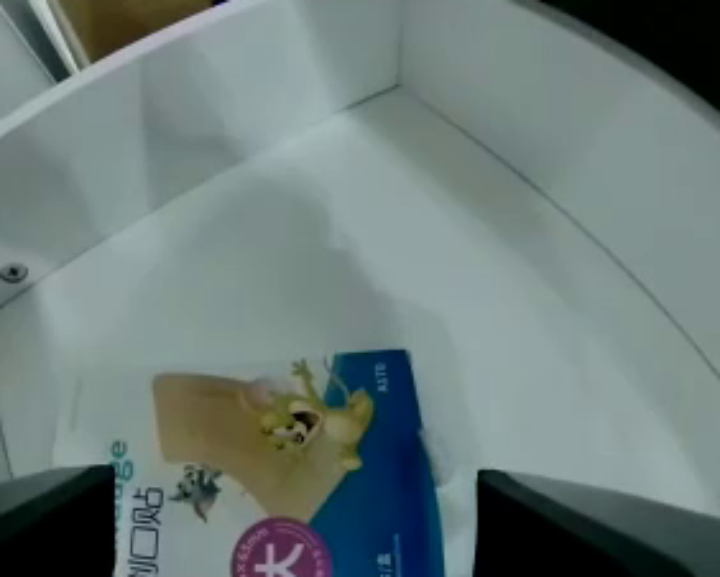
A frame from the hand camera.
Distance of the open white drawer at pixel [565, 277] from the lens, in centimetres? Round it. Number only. 16
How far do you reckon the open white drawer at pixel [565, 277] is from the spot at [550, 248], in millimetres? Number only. 15
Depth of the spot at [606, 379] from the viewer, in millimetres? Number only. 141
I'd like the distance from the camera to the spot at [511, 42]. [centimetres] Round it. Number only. 15
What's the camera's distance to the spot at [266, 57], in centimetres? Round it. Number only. 16
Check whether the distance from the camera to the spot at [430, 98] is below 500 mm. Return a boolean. True
